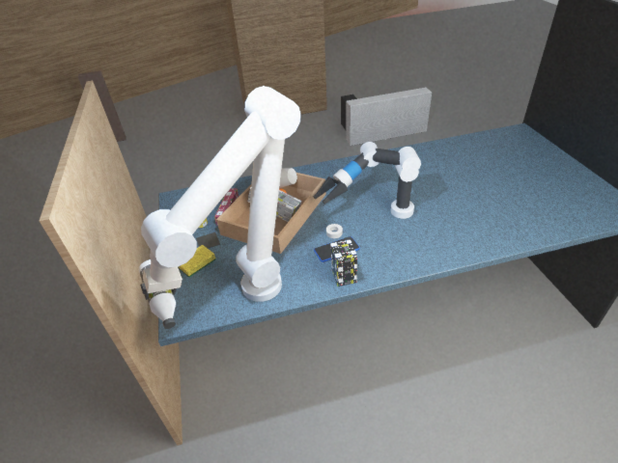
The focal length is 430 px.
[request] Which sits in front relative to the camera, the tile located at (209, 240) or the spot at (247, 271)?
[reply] The spot at (247, 271).
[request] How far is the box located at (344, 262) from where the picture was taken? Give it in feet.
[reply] 4.4 feet.
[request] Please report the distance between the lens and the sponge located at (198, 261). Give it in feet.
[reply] 4.8 feet.
